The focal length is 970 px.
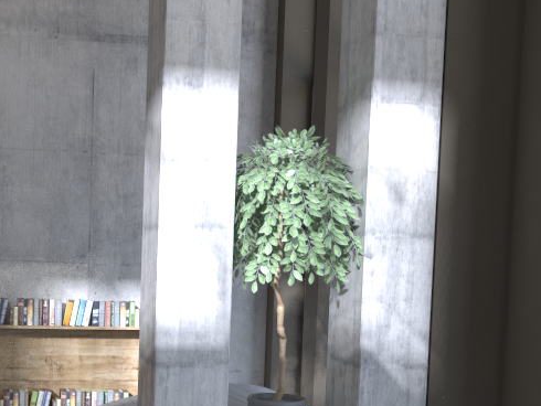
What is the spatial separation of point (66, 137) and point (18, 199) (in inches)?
26.6

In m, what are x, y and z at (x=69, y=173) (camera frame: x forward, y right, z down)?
(8.26, -1.73, -0.25)

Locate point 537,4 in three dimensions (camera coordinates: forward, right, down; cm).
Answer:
(554, 141, -104)

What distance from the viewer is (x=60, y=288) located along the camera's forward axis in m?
8.20

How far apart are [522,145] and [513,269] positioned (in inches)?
26.9

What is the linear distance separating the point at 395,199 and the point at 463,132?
0.53 metres

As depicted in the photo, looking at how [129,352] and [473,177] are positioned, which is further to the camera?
[129,352]

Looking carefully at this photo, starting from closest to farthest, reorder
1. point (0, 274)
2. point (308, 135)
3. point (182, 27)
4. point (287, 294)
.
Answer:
point (182, 27)
point (308, 135)
point (0, 274)
point (287, 294)

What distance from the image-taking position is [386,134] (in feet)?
17.8

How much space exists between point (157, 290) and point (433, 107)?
182 centimetres

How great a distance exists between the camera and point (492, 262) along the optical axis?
5.59 meters

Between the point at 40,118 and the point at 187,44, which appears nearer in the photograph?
the point at 187,44

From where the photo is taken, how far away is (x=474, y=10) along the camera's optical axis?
18.3 ft

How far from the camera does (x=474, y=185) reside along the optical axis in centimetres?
557

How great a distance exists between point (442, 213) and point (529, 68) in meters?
0.90

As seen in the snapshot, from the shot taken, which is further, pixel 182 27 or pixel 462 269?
pixel 462 269

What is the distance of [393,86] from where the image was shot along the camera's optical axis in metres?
5.45

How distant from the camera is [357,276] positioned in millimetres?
5448

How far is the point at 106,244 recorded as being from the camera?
8.33 meters

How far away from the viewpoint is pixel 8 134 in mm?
8113

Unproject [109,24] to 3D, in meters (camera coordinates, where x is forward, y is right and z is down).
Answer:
(8.40, -1.38, -1.52)

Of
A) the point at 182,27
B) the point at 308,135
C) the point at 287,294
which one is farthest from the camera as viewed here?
the point at 287,294

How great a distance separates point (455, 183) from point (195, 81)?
1.56 metres
